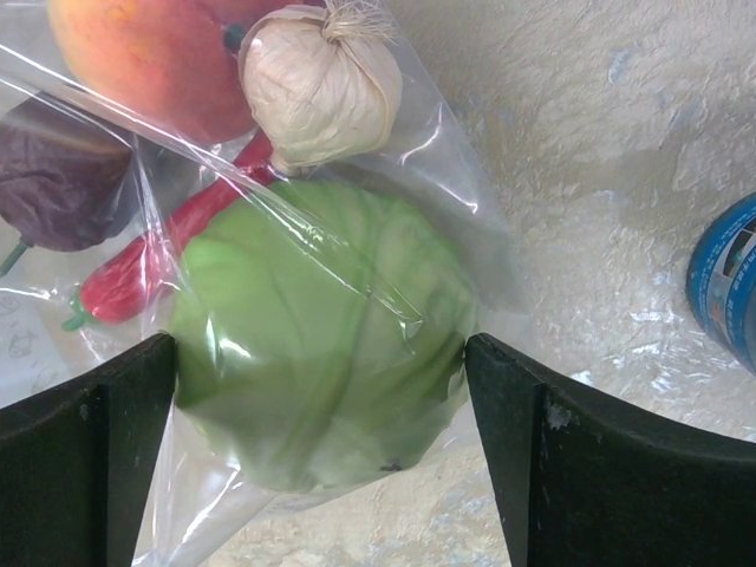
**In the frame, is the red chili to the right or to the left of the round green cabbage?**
left

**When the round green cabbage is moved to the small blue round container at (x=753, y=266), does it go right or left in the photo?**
right

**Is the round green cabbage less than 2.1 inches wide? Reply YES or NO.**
NO

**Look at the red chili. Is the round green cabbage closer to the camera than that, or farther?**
closer

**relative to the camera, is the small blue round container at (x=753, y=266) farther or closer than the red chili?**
closer

